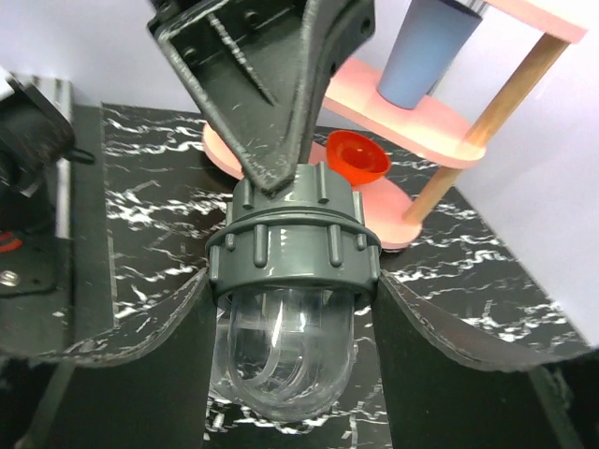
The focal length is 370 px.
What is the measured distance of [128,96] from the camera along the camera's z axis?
64.3 cm

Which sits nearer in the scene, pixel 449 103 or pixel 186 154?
pixel 186 154

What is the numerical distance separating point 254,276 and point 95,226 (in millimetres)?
397

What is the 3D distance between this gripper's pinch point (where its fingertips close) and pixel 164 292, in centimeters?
30.2

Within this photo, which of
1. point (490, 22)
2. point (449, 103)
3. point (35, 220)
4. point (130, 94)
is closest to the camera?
point (35, 220)

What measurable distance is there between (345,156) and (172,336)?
21.99 inches

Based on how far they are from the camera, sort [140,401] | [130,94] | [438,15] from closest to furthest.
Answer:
[140,401] < [438,15] < [130,94]

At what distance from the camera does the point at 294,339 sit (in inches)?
4.61

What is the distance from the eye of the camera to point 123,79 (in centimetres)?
62.0

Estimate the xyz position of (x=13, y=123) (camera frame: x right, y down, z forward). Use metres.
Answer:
(-0.241, -0.088, 0.301)

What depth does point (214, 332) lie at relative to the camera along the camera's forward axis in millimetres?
137

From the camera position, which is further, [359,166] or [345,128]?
[345,128]

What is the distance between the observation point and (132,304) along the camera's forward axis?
0.383m

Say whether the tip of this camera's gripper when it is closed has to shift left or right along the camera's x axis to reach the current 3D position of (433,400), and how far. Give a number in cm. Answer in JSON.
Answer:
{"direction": "right", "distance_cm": 3.0}

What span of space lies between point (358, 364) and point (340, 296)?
0.338 m

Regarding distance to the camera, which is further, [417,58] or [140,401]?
[417,58]

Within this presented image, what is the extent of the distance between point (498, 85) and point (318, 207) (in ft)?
2.496

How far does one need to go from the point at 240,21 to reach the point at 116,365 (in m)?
0.139

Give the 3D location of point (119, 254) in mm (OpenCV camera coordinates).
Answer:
(-210, 30, 417)

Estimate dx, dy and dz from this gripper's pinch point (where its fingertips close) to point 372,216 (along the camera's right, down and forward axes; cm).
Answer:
(11.4, -3.9, 44.1)

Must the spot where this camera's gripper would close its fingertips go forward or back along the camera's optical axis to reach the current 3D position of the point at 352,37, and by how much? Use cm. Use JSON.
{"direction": "forward", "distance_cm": 2.9}

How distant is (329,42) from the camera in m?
0.163

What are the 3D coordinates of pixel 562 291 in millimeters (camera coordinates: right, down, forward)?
(463, 113, 648)

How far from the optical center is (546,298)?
65.5 centimetres

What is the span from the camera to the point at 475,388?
0.061 m

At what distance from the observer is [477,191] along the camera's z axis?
78.4 cm

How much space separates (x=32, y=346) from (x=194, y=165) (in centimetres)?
32.6
